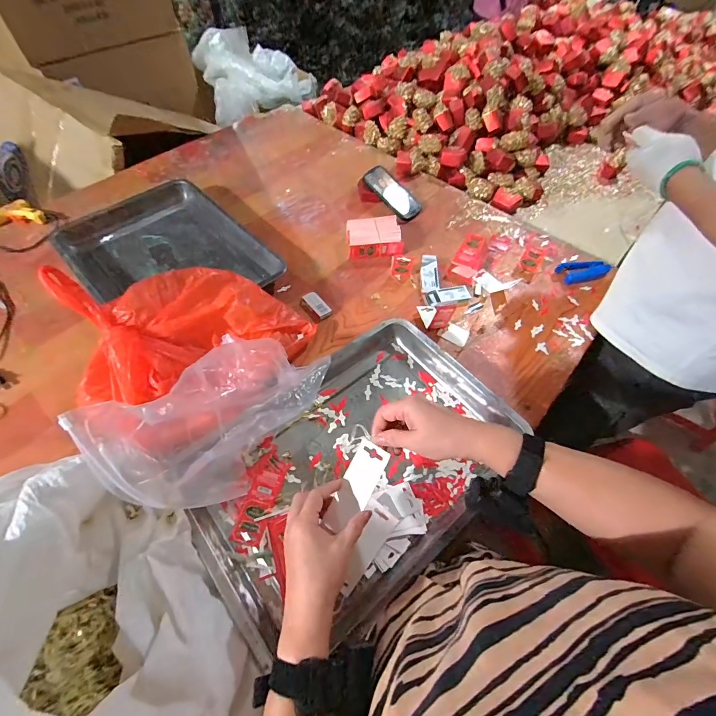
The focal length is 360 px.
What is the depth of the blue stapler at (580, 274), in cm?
83.6
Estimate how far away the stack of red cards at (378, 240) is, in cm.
85.5
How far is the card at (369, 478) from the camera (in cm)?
42.9
